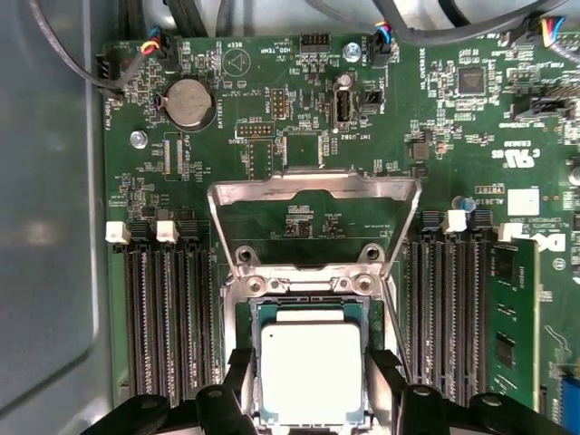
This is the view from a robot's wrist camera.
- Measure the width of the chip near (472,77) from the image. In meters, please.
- 0.011 meters, roughly.
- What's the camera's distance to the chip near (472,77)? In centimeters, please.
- The depth is 15.4 centimeters.
